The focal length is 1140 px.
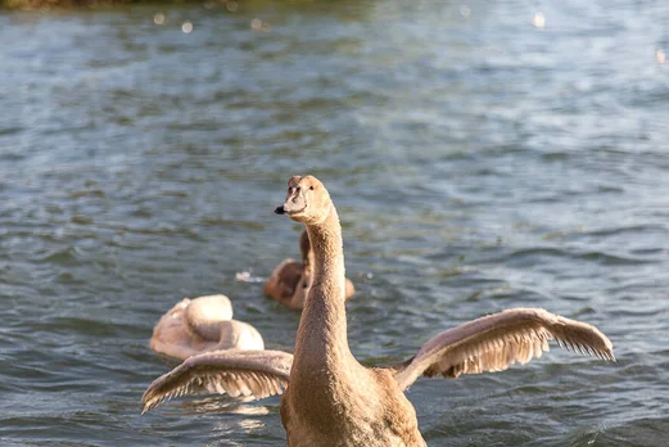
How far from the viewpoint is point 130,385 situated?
9144 millimetres

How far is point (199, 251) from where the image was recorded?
42.7 ft

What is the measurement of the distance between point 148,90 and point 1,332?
16020 mm

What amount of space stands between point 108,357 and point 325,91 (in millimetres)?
16171

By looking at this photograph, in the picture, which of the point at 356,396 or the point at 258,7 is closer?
the point at 356,396

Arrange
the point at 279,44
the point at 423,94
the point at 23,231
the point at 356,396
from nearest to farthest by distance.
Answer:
the point at 356,396 → the point at 23,231 → the point at 423,94 → the point at 279,44

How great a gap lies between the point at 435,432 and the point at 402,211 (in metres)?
7.04

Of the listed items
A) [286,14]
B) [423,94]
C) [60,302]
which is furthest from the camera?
[286,14]

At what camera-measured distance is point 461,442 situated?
816cm

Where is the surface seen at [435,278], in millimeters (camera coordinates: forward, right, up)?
(12203, 1080, -581)

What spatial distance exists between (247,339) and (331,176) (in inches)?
322

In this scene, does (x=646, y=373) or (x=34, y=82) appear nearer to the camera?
(x=646, y=373)

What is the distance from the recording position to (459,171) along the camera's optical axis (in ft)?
57.6

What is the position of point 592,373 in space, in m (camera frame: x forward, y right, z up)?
(9.45, 2.12, -1.23)

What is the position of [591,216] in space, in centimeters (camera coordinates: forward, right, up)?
(1479, 331, 9)

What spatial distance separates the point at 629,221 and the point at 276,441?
771 centimetres

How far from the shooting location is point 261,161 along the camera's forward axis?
1792cm

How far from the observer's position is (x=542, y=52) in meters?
35.0

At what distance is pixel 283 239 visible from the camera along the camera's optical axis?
1365cm

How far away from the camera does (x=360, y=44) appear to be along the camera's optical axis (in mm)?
36195

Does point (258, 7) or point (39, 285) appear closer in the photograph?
point (39, 285)

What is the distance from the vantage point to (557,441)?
817 cm

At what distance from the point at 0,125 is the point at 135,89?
525 cm
